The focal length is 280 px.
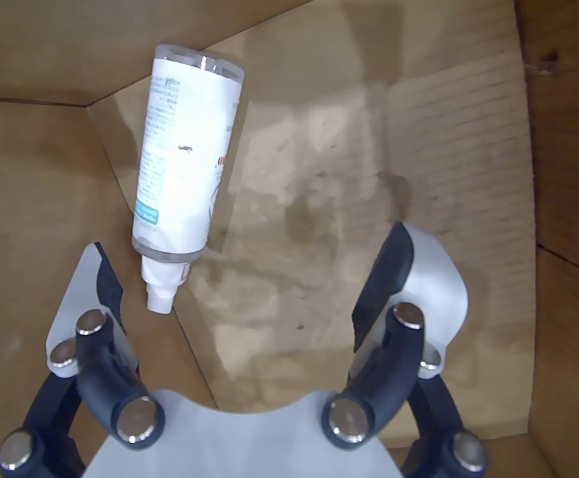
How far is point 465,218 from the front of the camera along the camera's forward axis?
0.15 metres

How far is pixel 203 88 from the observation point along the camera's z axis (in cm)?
11.5

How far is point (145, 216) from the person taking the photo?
13.8cm

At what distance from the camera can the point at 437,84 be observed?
0.13 metres

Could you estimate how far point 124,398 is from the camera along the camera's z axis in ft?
0.20

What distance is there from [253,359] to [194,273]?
7.6 cm

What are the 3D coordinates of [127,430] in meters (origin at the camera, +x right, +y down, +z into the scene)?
(-0.030, 0.036, 0.051)

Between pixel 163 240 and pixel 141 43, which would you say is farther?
pixel 163 240

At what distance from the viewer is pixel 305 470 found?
2.07 inches

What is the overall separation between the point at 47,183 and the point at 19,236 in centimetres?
3.1

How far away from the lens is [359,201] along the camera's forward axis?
158 mm

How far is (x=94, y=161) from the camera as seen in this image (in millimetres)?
154

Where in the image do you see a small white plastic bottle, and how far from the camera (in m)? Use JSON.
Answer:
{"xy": [185, 157], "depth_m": 0.125}

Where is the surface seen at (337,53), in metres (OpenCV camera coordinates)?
(0.023, -0.088, 0.131)

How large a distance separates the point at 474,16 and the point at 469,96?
0.04m

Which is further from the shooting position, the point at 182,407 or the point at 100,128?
the point at 100,128

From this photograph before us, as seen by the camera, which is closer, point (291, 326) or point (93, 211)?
point (93, 211)

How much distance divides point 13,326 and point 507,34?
243mm
